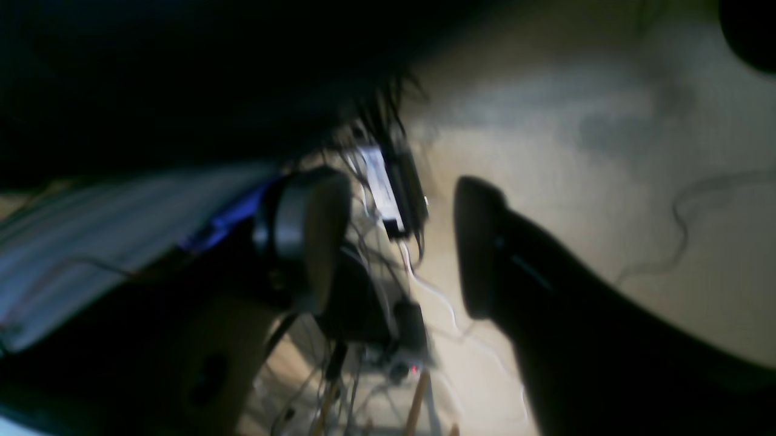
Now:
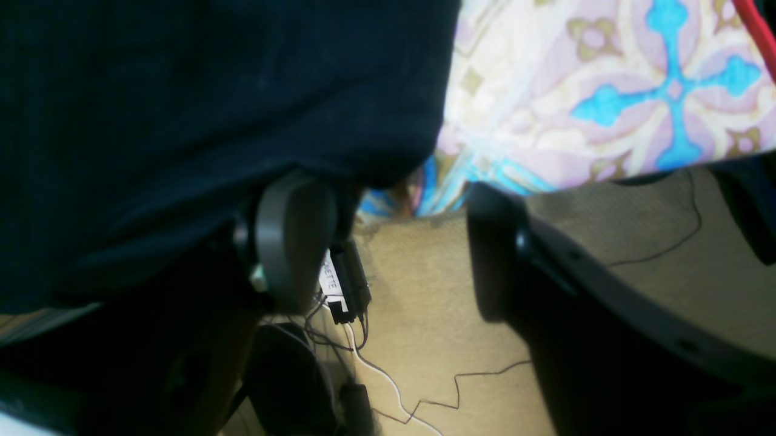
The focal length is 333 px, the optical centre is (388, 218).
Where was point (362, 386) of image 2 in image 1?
[416, 305]
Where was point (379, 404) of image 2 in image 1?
[432, 322]
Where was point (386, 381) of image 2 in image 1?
[441, 300]
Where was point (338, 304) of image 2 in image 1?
[393, 222]
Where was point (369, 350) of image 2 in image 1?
[424, 270]
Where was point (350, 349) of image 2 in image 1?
[405, 268]
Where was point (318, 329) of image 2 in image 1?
[372, 247]
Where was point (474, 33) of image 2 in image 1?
out of view
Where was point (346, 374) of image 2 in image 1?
[400, 292]
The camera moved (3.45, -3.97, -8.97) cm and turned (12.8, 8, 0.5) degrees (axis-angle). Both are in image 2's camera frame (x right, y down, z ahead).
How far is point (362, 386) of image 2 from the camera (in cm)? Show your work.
In image 1: (416, 305)
Lens distortion: small
Corrected for the turn = (416, 305) rotated by (-12.8, -8, -0.5) degrees = (371, 391)
Parallax in x = 371 - 362 = 9 px, too small to triangulate
Depth by eye ≈ 107.8 cm
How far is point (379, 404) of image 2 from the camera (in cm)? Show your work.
In image 1: (432, 322)
Lens distortion: small
Corrected for the turn = (432, 322) rotated by (-12.8, -8, -0.5) degrees = (388, 410)
Parallax in x = 388 - 379 = 9 px, too small to triangulate
Depth by eye ≈ 108.9 cm
